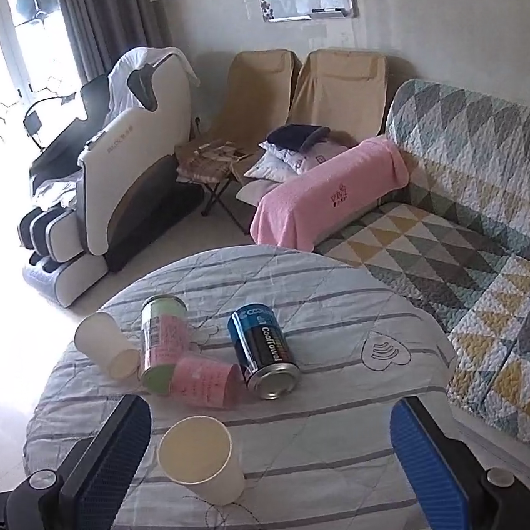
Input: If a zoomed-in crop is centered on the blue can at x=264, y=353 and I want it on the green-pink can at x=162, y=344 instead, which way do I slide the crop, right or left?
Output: left
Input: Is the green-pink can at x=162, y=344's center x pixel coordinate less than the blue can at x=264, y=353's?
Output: yes
